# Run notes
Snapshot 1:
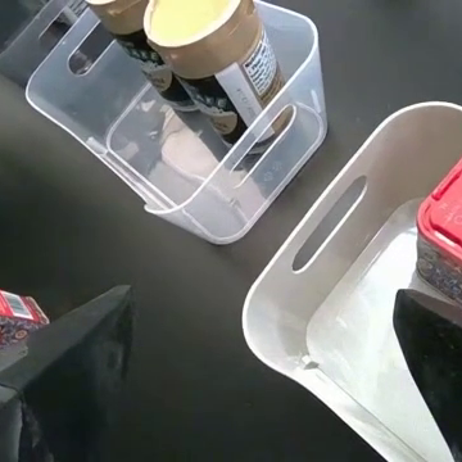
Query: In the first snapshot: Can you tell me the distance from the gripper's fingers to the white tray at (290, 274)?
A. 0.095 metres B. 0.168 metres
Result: A
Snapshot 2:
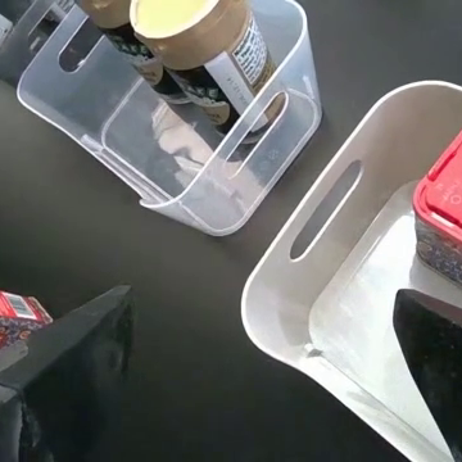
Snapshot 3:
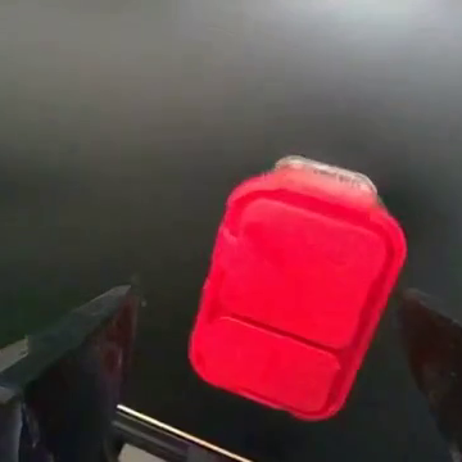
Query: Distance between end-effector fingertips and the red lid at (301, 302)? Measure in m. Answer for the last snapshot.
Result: 0.011 metres
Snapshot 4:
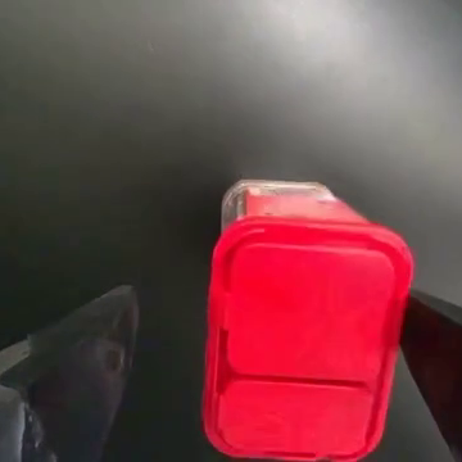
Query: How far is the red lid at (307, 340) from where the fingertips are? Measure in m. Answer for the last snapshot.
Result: 0.017 metres
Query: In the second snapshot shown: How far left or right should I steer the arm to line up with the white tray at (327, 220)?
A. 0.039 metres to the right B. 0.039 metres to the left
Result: A
